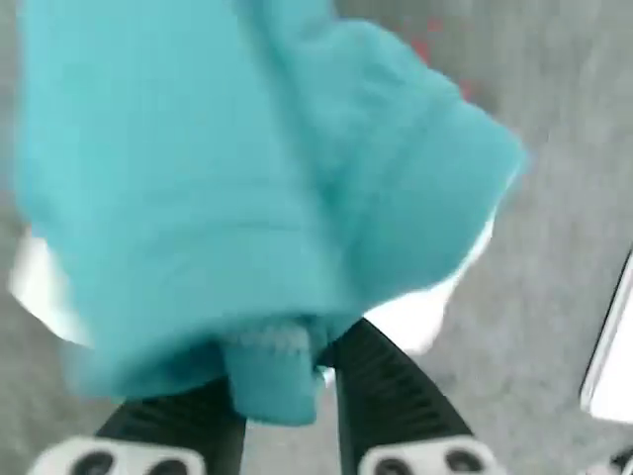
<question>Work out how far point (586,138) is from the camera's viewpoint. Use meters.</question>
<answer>about 0.219 meters</answer>
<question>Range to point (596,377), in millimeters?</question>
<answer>about 248 millimeters</answer>
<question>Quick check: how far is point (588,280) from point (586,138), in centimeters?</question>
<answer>about 7.4 centimeters</answer>
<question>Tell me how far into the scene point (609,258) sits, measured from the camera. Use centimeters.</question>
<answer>about 23.5 centimeters</answer>
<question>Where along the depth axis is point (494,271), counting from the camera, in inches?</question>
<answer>about 9.0 inches</answer>
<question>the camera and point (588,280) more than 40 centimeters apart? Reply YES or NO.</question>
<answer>NO</answer>
